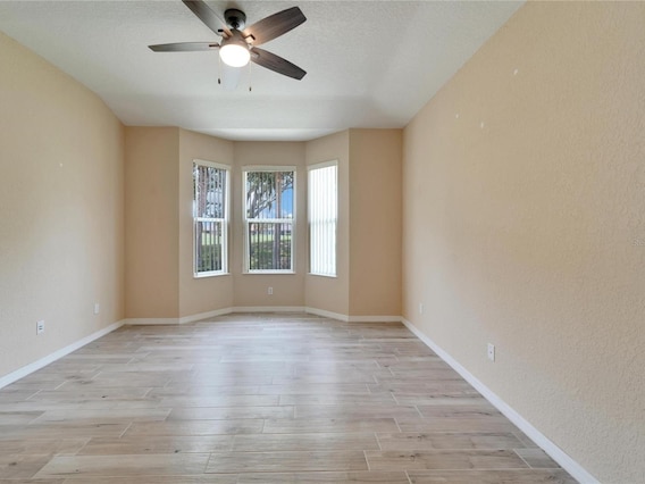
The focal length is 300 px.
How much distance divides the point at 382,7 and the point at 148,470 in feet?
10.5

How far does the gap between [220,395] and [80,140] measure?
309cm

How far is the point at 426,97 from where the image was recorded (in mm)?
3361

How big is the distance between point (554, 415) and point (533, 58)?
81.8 inches

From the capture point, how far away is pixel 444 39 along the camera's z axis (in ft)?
7.96

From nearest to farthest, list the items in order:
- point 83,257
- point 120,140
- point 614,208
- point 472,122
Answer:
point 614,208 → point 472,122 → point 83,257 → point 120,140

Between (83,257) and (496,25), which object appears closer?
(496,25)

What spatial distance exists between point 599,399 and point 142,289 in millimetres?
4576

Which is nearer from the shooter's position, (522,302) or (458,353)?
(522,302)

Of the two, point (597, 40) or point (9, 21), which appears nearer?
point (597, 40)

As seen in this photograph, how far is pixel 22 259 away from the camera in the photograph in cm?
247

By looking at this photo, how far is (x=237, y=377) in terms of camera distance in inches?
100

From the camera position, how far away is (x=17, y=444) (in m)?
1.67

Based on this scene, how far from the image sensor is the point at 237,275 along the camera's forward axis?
4.85 meters

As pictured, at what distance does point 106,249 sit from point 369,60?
368cm

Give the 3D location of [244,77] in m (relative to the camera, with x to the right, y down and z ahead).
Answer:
(-0.80, -1.67, 3.06)

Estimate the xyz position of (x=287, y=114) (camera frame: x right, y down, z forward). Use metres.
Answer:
(-0.45, -1.61, 3.80)

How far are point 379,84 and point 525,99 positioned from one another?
5.38ft

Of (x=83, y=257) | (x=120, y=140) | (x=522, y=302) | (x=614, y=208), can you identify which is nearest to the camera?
(x=614, y=208)

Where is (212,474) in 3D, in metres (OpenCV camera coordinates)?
(-0.56, 1.18, 1.52)

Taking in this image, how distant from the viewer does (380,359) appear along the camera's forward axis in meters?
2.99

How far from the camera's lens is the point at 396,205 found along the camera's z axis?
4.32 metres

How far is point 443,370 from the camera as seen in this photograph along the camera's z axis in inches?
109
